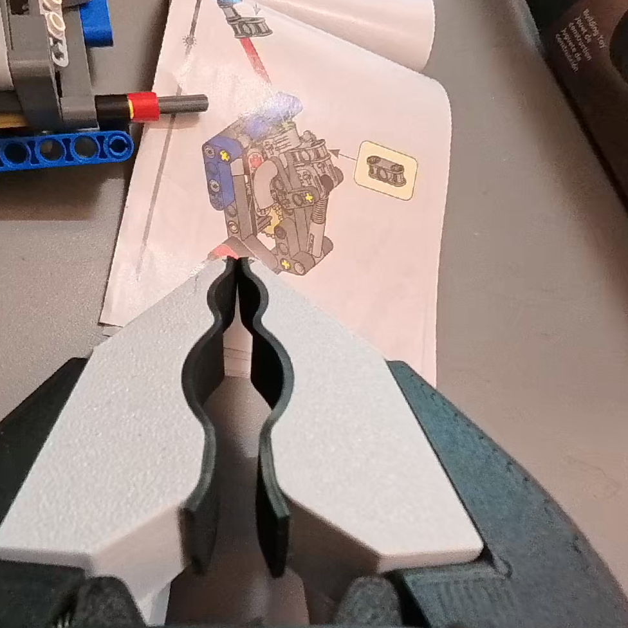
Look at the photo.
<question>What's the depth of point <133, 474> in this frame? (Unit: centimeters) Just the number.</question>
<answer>7.0</answer>
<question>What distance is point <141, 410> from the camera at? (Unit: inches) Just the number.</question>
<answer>3.2</answer>
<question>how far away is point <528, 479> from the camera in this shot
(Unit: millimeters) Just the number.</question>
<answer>79</answer>
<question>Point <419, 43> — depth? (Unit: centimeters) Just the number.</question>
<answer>21.3</answer>
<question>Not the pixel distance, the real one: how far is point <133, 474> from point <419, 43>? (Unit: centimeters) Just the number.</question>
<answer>20.4</answer>
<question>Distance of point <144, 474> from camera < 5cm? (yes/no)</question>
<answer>No.</answer>
